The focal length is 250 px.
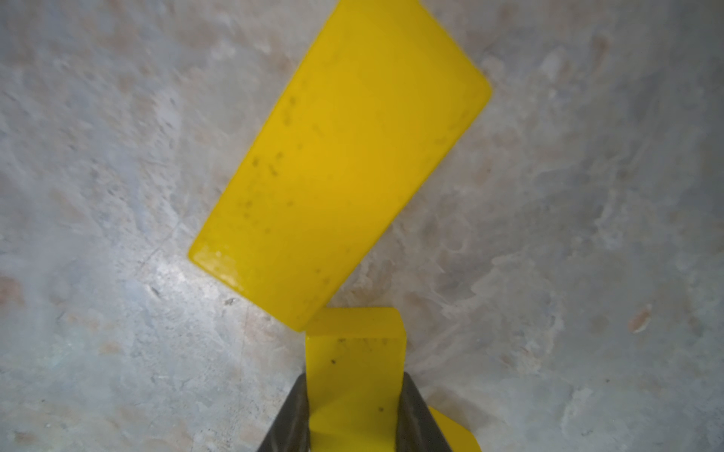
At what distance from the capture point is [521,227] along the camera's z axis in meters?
0.084

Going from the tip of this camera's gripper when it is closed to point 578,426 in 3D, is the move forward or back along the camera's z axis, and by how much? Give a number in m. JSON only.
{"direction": "forward", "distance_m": 0.018}

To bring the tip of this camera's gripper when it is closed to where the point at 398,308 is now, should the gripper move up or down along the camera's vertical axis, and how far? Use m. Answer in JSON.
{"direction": "up", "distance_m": 0.026}

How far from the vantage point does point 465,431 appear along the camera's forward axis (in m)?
0.106

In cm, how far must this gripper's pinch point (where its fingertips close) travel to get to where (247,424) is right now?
4.8

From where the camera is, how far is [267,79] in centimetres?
6.6

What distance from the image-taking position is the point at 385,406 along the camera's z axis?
0.268 ft

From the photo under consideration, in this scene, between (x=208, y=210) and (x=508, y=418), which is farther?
(x=508, y=418)

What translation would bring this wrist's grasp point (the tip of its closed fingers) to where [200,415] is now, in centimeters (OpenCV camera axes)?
(-6.0, 1.5, 0.4)

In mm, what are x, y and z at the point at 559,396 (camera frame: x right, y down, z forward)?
(88, 64, 108)

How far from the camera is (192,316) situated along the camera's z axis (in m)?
0.086

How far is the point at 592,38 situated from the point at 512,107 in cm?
2.6

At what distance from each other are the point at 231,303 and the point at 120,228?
38 mm

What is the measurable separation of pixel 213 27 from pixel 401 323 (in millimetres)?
91

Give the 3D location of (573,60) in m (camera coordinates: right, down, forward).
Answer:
(0.062, -0.046, 0.071)

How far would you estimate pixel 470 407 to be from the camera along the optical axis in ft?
0.351

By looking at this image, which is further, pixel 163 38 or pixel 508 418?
pixel 508 418

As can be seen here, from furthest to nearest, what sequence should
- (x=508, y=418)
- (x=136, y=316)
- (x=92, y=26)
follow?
(x=508, y=418) → (x=136, y=316) → (x=92, y=26)

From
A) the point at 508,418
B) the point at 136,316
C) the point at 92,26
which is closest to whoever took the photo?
the point at 92,26

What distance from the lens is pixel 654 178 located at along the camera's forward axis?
0.082 meters

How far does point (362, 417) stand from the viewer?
0.272ft

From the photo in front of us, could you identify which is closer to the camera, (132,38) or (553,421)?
(132,38)

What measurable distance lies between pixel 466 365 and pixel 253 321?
0.271 ft

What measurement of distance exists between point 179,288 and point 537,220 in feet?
0.391

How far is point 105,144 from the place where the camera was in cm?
6.9

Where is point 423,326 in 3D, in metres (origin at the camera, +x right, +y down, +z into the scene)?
(0.026, 0.031, 0.093)

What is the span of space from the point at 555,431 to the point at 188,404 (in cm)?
15.7
